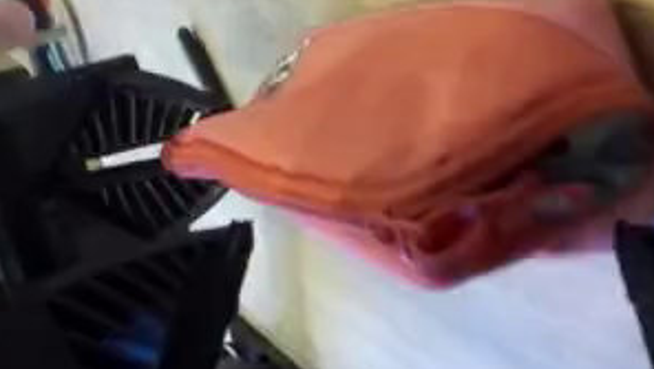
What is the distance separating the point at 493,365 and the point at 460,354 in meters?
0.026

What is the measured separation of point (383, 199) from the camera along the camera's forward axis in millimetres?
192

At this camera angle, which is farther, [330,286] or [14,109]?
[330,286]

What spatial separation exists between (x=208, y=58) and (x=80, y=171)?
0.693 feet

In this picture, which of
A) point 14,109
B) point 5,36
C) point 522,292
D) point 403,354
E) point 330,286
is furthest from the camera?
point 5,36

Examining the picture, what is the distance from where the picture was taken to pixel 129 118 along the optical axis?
366 millimetres

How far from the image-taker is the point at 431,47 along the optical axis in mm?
224

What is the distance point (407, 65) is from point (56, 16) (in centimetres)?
88.5

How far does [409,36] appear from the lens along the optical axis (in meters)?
0.235

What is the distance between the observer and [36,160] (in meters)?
0.365

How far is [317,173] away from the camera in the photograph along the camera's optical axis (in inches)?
8.24

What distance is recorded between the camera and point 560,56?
0.197 metres

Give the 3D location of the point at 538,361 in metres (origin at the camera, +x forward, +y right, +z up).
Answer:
(0.323, 0.086, -0.072)

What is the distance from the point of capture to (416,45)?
0.753 feet

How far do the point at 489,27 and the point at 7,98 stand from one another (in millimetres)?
228

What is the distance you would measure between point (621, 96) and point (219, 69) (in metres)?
0.389

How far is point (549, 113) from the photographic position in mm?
192

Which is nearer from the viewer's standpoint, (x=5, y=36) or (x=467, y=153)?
(x=467, y=153)

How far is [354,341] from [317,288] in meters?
0.046

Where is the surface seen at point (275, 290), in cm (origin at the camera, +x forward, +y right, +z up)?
(62.1, -3.8, -8.0)

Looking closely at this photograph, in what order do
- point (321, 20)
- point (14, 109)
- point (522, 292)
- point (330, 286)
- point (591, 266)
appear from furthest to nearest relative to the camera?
1. point (330, 286)
2. point (321, 20)
3. point (14, 109)
4. point (522, 292)
5. point (591, 266)

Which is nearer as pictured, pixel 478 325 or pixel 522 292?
pixel 522 292

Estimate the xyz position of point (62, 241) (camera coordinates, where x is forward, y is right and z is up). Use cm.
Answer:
(37.0, -11.3, -2.5)
